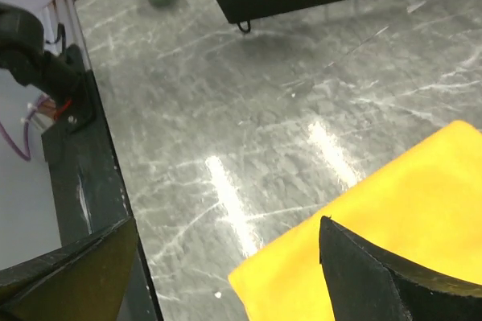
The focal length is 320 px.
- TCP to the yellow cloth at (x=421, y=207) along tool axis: 7.2 centimetres.
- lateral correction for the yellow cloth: Right: 15.7 centimetres.
